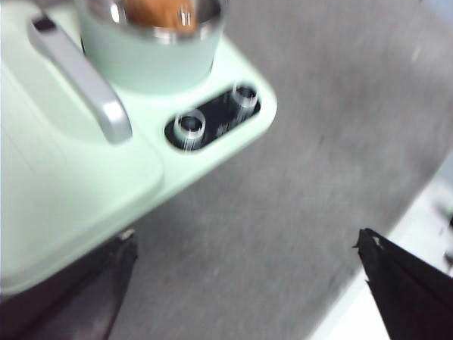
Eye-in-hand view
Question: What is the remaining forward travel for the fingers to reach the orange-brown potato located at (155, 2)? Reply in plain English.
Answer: The orange-brown potato located at (155, 2): 275 millimeters.

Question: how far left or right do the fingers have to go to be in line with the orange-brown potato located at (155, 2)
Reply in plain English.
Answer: 94 millimeters to the left, approximately.

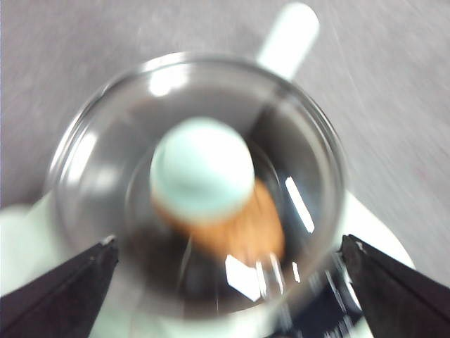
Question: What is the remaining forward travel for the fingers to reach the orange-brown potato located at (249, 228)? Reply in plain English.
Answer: The orange-brown potato located at (249, 228): 48 millimeters.

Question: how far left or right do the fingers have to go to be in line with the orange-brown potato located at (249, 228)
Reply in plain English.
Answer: 10 millimeters to the right, approximately.

